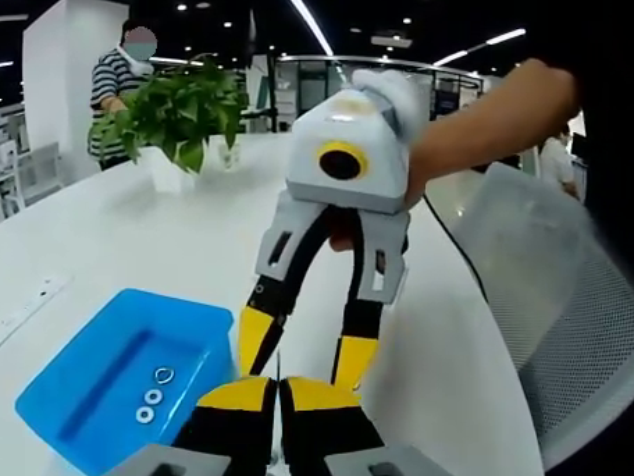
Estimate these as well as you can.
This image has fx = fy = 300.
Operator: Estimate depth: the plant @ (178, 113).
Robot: 0.520 m
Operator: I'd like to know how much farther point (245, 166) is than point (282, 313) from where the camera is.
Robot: 0.756 m
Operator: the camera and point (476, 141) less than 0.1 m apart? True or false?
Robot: false
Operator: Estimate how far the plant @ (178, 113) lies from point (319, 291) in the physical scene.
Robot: 0.464 m
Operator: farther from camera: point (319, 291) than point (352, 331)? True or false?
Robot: true
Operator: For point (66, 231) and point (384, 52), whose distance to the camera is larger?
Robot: point (384, 52)
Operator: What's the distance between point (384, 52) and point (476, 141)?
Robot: 6.157 m
